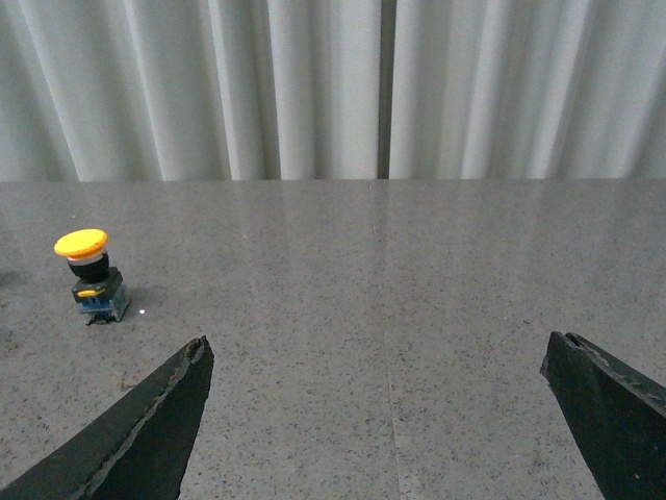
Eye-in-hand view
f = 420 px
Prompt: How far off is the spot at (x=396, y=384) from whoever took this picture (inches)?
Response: Approximately 11.8 in.

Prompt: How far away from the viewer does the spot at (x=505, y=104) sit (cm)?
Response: The depth is 63.3 cm.

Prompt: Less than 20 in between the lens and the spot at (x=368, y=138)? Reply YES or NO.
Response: NO.

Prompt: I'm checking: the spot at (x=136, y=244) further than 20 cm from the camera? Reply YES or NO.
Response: YES.

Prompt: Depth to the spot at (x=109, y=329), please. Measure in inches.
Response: 14.1 in from the camera.

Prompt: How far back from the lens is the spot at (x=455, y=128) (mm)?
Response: Approximately 651 mm.

